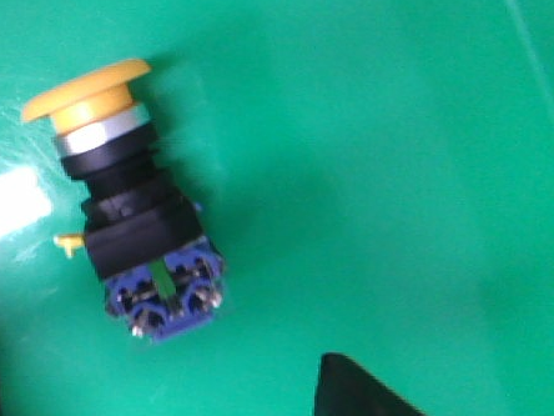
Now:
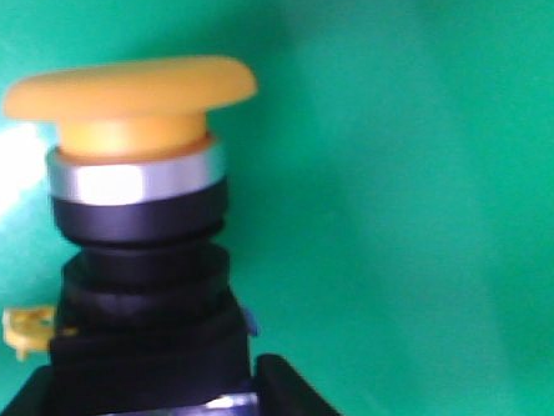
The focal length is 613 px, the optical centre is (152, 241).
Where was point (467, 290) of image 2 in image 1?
[424, 200]
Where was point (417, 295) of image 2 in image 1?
[386, 204]
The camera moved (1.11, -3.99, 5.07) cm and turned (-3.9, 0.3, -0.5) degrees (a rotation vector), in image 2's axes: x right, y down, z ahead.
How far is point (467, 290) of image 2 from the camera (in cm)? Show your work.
Same point in image 1: (424, 200)
Lens distortion: small
Without the rotation = (424, 200) rotated by (3.9, -0.3, 0.5) degrees = (423, 160)
Parallax in y = 160 − 290 = -130 px
Pixels from centre = 160 − 241 = -81 px
Depth = (focal length × move down − pixels from centre × move ahead) ÷ parallax = (613 × (-3.99) − (-81) × 5.07) ÷ (-130) = (-2445.87 − (-410.67)) ÷ (-130) = -2035.2 ÷ (-130) = 15.7 cm
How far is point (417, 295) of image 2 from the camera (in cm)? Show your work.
Same point in image 1: (386, 204)
Lens distortion: small
Without the rotation = (386, 204) rotated by (3.9, -0.3, 0.5) degrees = (384, 164)
Parallax in y = 164 − 295 = -131 px
Pixels from centre = 164 − 241 = -77 px
Depth = (focal length × move down − pixels from centre × move ahead) ÷ parallax = (613 × (-3.99) − (-77) × 5.07) ÷ (-131) = (-2445.87 − (-390.39)) ÷ (-131) = -2055.48 ÷ (-131) = 15.7 cm
